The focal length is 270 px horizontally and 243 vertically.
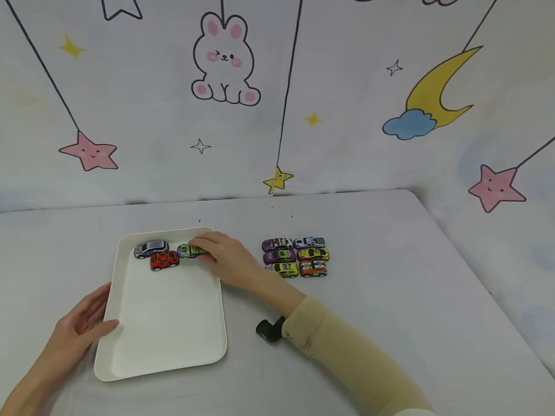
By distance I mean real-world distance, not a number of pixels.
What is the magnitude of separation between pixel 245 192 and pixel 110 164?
29.3cm

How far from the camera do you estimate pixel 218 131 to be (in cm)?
51.5

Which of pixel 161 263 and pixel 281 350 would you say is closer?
pixel 281 350

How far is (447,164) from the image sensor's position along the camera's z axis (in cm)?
64.5

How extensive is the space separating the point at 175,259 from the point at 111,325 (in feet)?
0.504

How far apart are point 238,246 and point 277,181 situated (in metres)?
0.258

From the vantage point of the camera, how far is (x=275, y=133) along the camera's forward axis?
53.9 cm

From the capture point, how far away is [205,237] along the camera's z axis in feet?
1.506

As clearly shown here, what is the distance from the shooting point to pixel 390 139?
0.596 m

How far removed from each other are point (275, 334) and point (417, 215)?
51.8 centimetres

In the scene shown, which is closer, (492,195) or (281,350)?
(281,350)

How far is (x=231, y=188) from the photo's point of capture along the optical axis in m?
0.633

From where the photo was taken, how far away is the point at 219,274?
44.3 centimetres

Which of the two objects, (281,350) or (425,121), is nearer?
(281,350)

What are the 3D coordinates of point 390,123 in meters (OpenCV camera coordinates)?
(0.226, -0.190, 0.566)

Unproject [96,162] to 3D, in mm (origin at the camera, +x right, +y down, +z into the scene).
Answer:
(-358, -99, 515)

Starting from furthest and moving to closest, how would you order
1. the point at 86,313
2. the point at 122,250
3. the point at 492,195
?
the point at 492,195 → the point at 122,250 → the point at 86,313

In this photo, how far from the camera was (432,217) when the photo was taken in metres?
0.701

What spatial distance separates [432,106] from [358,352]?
499 mm

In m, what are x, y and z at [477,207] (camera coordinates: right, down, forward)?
(0.402, -0.002, 0.579)

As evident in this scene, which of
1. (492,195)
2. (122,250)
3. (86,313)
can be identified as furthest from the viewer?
(492,195)

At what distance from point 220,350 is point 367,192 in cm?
53.9

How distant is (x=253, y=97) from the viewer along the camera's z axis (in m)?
0.445
